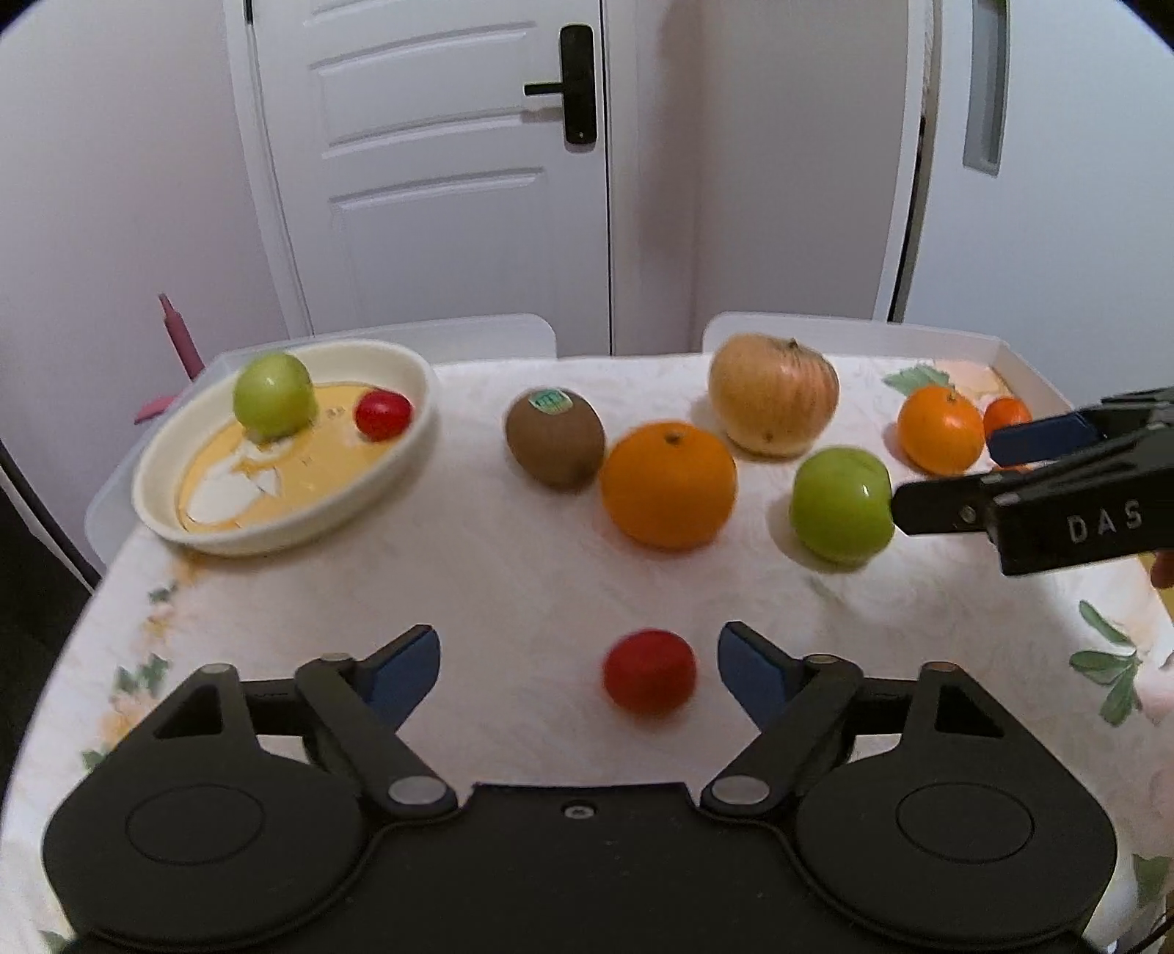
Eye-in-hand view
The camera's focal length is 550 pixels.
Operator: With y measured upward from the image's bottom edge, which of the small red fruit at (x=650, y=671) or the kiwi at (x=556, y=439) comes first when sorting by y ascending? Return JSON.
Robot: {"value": "the small red fruit"}
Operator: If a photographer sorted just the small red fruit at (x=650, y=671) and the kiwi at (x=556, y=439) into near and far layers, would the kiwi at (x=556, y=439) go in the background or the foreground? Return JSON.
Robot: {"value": "the background"}
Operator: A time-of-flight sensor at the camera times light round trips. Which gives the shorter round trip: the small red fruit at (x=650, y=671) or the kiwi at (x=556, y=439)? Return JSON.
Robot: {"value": "the small red fruit"}
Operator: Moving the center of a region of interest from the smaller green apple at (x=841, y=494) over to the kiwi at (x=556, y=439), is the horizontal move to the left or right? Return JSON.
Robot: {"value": "left"}
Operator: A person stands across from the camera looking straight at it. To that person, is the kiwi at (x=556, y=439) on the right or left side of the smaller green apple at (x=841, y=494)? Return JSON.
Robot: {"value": "right"}
